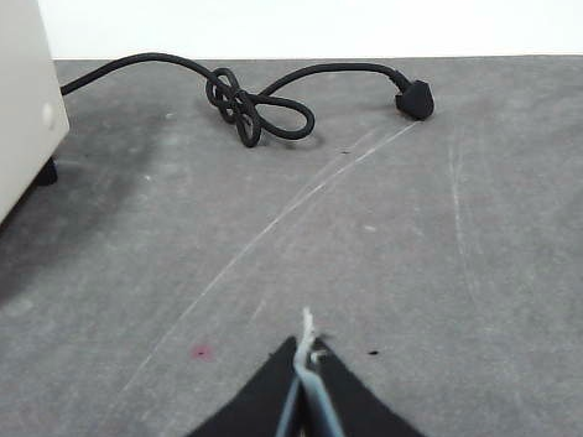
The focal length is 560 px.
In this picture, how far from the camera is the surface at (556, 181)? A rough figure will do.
44 cm
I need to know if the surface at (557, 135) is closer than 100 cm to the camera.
Yes
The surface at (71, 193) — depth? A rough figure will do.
43 cm
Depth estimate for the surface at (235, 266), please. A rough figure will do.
35 cm
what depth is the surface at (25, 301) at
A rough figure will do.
32 cm
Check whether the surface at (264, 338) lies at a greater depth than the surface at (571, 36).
No
